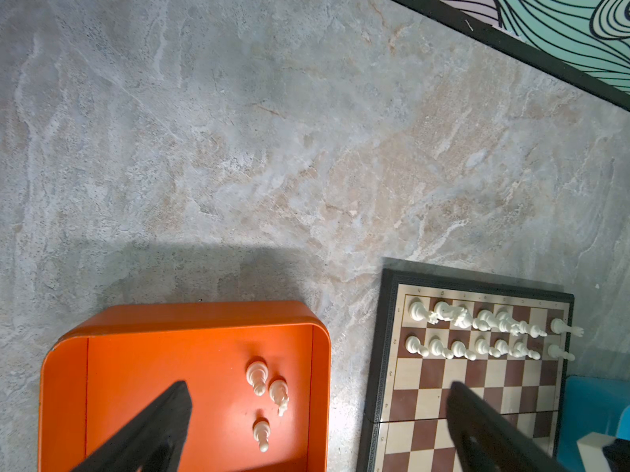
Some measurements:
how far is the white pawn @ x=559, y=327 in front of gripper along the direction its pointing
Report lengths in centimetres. 19.5 centimetres
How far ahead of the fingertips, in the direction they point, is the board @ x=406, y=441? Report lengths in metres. 0.104 metres
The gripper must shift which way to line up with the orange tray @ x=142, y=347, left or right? left
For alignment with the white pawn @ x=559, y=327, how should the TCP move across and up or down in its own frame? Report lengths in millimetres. 313 millimetres to the right; 159 millimetres down
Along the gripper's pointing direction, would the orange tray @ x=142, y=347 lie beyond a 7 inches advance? nope
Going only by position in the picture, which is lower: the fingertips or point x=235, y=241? the fingertips
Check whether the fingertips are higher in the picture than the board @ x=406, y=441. yep
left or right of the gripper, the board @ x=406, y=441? right
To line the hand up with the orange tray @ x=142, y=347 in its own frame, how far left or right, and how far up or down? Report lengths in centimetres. 14.3 centimetres to the left; 8.5 centimetres down
